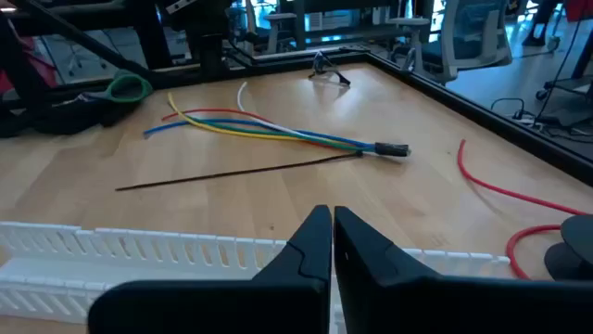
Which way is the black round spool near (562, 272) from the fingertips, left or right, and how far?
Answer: 19.9 cm right
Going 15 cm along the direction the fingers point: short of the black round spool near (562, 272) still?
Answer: no
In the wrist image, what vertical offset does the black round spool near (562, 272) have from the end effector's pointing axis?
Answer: 10.5 cm down
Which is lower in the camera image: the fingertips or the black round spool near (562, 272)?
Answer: the black round spool near (562, 272)
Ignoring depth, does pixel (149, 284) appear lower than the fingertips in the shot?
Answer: yes
